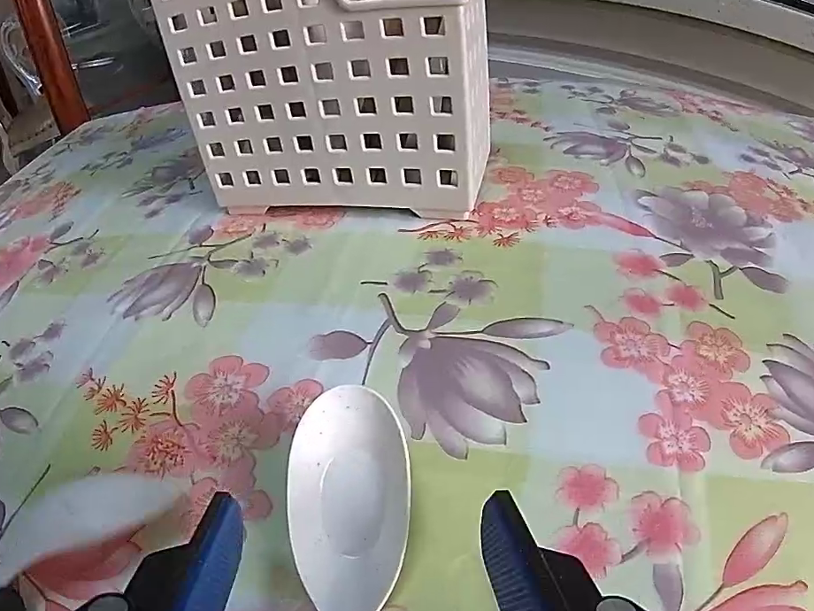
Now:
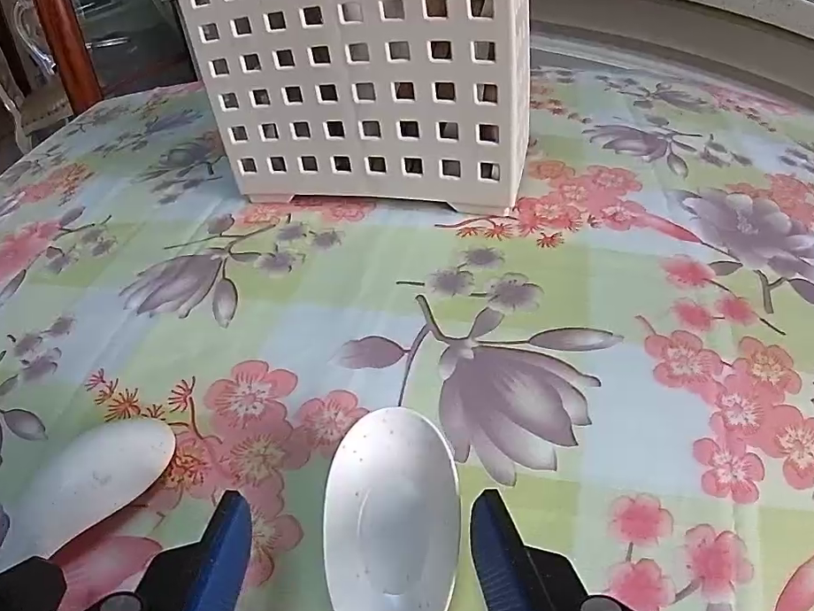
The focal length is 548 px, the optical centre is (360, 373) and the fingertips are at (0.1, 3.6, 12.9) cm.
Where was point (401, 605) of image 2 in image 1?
[358, 565]
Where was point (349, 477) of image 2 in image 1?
[310, 449]
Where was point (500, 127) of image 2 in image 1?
[456, 137]
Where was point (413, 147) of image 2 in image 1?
[377, 158]
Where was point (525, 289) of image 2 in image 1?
[481, 285]
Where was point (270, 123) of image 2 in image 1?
[245, 139]
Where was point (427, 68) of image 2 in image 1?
[387, 84]
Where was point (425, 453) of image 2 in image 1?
[379, 426]
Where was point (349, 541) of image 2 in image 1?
[311, 508]
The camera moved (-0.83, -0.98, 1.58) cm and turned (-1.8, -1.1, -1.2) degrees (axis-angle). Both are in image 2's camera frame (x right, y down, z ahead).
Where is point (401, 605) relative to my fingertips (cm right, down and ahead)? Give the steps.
In image 1: (358, 565)
Lens distortion: too large to triangulate
Depth ≈ 12.2 cm
Right of the camera ≈ 1.0 cm
Down from the camera ≈ 5.5 cm
From the fingertips = (right, down, depth) - fingertips = (1.0, 5.5, 12.2) - (0.1, 3.6, 12.9) = (0.9, 1.9, -0.7) cm
Is that point where the fingertips would close? maybe
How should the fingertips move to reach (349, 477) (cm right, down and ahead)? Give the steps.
In image 1: (310, 449)
Lens distortion: small
With the camera's turn undone = (310, 449) rotated by (1.8, 1.1, 1.2) degrees = (319, 430)
Parallax in y = 430 - 477 = -47 px
Pixels from centre = 430 - 373 = 57 px
Depth = (focal length × move down - pixels from centre × move ahead) / parallax = (548 × (-0.98) - 57 × 1.58) / (-47) = (-537.04 - 90.06) / (-47) = -627.1 / (-47) = 13.3 cm
Right of the camera = (x - centre x) × depth / focal length = (349 - 360) × 13.3 / 548 = -0.3 cm
Down from the camera = (y - centre y) × depth / focal length = (477 - 373) × 13.3 / 548 = 2.5 cm
From the fingertips = (right, down, depth) - fingertips = (-0.3, 2.5, 13.3) - (0.1, 3.6, 12.9) = (-0.4, -1.1, 0.4) cm
Is that point where the fingertips would close? maybe
